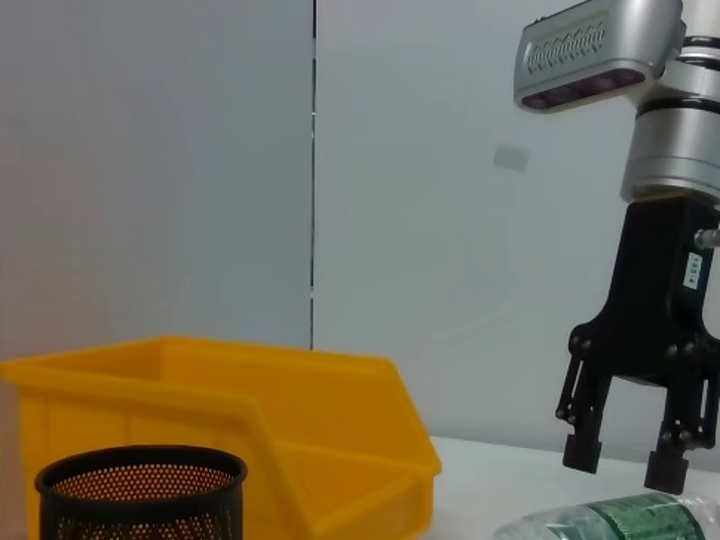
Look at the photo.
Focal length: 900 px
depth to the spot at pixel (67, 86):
58.8 cm
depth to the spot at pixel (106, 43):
62.0 cm
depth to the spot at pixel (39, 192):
57.0 cm
